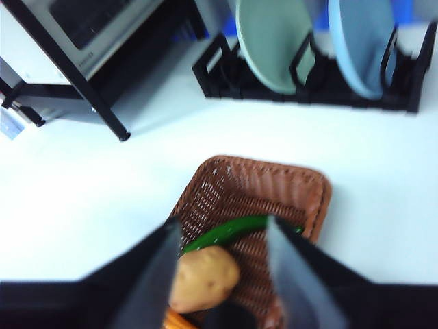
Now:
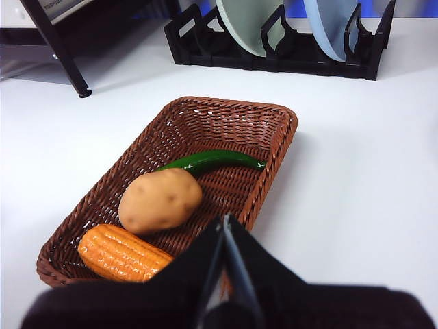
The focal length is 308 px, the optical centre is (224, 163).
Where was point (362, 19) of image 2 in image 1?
[400, 30]
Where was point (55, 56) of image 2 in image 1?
[93, 109]
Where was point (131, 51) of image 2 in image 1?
[162, 83]
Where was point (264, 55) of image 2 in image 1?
[294, 90]
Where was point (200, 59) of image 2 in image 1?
[229, 93]
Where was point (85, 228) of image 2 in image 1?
hidden
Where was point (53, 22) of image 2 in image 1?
[87, 78]
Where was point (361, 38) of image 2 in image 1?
[400, 62]
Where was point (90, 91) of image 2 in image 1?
[129, 134]
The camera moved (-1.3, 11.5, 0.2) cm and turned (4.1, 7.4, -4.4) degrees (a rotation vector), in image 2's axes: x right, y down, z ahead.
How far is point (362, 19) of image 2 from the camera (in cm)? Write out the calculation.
In image 1: (400, 30)
Lens distortion: small
Without the rotation = (400, 30) rotated by (-4.1, -7.4, 4.4) degrees = (355, 74)
Shift in y = 74 - 19 = 55 px
Pixels from centre = 74 - 163 = -89 px
Depth = (focal length * move down - pixels from centre * move ahead) / shift = (308 * 11.5 - (-89) * 0.2) / 55 = (3542 - (-17.8)) / 55 = 3559.8 / 55 = 64.7 cm
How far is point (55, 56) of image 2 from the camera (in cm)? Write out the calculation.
In image 1: (93, 109)
Lens distortion: small
Without the rotation = (93, 109) rotated by (-4.1, -7.4, 4.4) degrees = (49, 117)
Shift in y = 117 - 56 = 61 px
Pixels from centre = 117 - 163 = -46 px
Depth = (focal length * move down - pixels from centre * move ahead) / shift = (308 * 11.5 - (-46) * 0.2) / 61 = (3542 - (-9.2)) / 61 = 3551.2 / 61 = 58.2 cm
